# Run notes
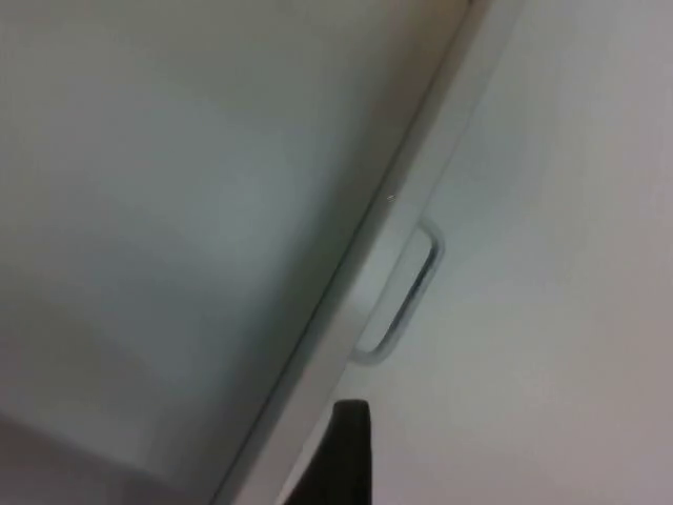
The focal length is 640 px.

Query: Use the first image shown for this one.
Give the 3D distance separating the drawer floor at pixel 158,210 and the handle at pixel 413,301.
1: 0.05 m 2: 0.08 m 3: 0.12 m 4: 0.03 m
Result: 3
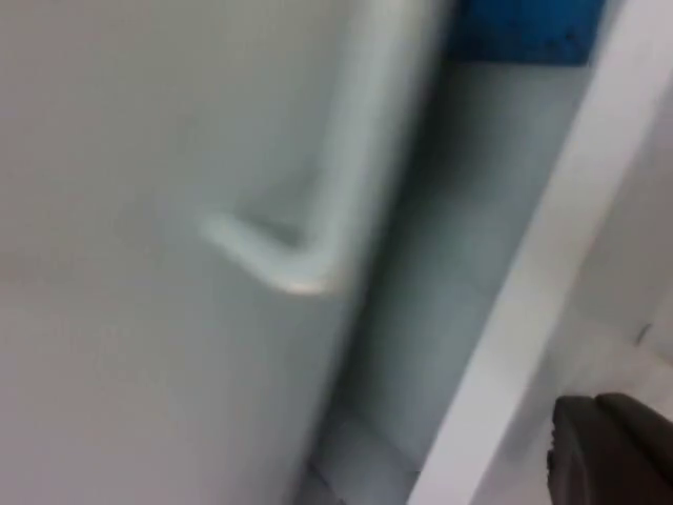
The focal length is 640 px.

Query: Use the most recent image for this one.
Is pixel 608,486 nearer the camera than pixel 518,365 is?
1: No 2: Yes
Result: 2
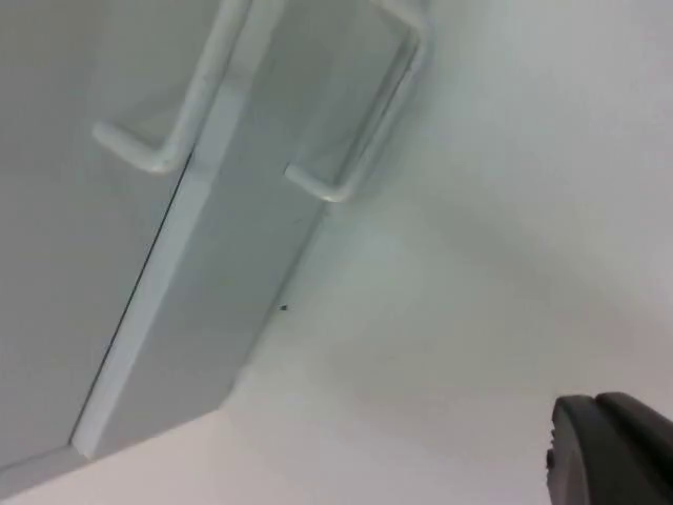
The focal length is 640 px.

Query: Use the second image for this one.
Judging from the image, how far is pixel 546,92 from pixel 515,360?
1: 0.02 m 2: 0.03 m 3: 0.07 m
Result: 3
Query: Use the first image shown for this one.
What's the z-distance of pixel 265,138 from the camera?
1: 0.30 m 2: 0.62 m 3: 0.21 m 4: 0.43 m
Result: 1
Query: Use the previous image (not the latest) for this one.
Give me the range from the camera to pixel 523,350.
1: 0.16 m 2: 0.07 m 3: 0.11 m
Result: 3
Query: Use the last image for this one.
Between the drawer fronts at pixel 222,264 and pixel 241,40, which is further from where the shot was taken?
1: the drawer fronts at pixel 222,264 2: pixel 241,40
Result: 1
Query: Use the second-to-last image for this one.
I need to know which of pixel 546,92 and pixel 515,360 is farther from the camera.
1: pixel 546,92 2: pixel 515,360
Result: 1
